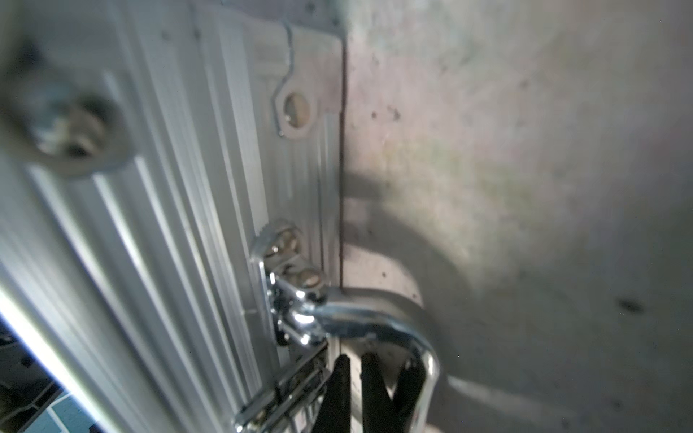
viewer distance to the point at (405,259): 65 millimeters
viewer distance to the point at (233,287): 53 millimeters
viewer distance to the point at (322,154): 61 millimeters
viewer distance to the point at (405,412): 65 millimeters
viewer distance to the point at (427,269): 61 millimeters
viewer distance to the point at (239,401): 65 millimeters
